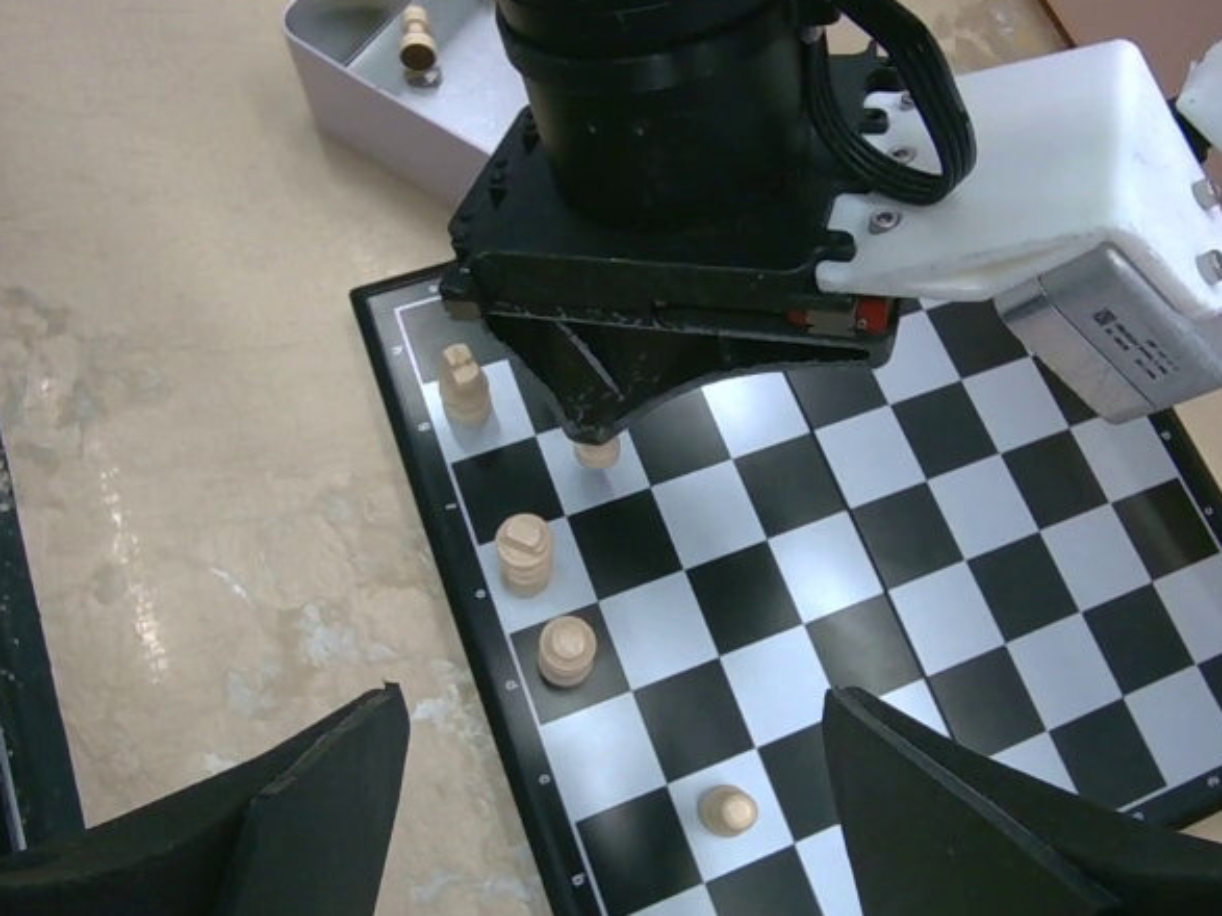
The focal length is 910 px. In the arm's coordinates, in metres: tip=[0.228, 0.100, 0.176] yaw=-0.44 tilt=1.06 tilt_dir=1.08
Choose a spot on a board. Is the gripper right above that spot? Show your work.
Board: pixel (898, 531)
Spot straight below the gripper: (574, 741)
Gap right in the image: about 0.114 m
Gap up in the image: about 0.072 m
Image right, in the arm's axes = (cos(yaw), sin(yaw)) = (cos(-0.44), sin(-0.44)) = (0.905, -0.426)
Image up, in the arm's axes = (-sin(yaw), cos(yaw)) = (0.426, 0.905)
Move = gap right * image right + gap up * image up = 0.114 * (0.905, -0.426) + 0.072 * (0.426, 0.905) = (0.134, 0.017) m
New position = tip + move = (0.228, 0.100) + (0.134, 0.017) = (0.362, 0.117) m
Distance to move = sqrt(0.134^2 + 0.017^2) = 0.135 m
Lined up (within 0.02 m)? 0.135 >= 0.02, so no
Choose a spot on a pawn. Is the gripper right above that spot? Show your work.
Pawn: pixel (463, 384)
Spot straight below the gripper: (574, 741)
Gap right in the image: about -0.039 m
Gap up in the image: about 0.108 m
Image right, in the arm's axes = (cos(yaw), sin(yaw)) = (cos(-0.44), sin(-0.44)) = (0.905, -0.426)
Image up, in the arm's axes = (-sin(yaw), cos(yaw)) = (0.426, 0.905)
Move = gap right * image right + gap up * image up = -0.039 * (0.905, -0.426) + 0.108 * (0.426, 0.905) = (0.011, 0.114) m
New position = tip + move = (0.228, 0.100) + (0.011, 0.114) = (0.239, 0.214) m
Distance to move = sqrt(0.011^2 + 0.114^2) = 0.115 m
Lined up (within 0.02 m)? 0.115 >= 0.02, so no
